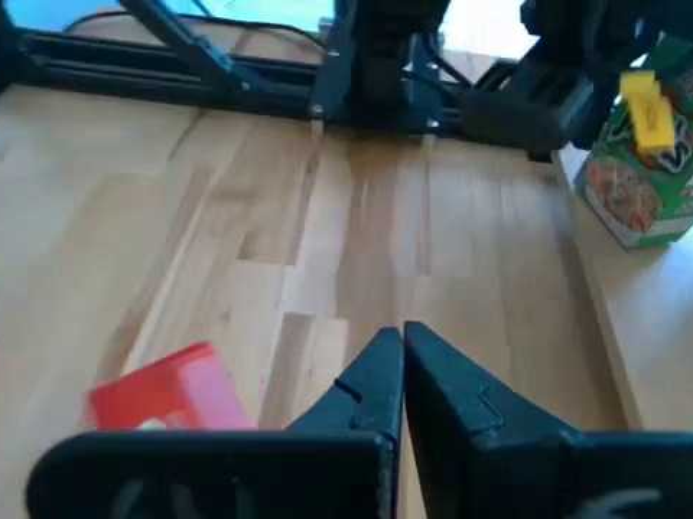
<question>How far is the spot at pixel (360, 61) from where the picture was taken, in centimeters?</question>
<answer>41.2 cm from the camera.</answer>
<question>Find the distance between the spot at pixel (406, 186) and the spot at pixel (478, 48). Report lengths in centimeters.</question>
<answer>Straight line: 28.6 cm.</answer>
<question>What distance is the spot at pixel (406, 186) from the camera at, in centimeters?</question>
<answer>40.8 cm or so.</answer>
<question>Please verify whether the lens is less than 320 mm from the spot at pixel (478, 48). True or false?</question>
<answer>false</answer>
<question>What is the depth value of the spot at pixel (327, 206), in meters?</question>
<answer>0.386 m.</answer>
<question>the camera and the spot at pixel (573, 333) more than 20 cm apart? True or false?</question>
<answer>true</answer>
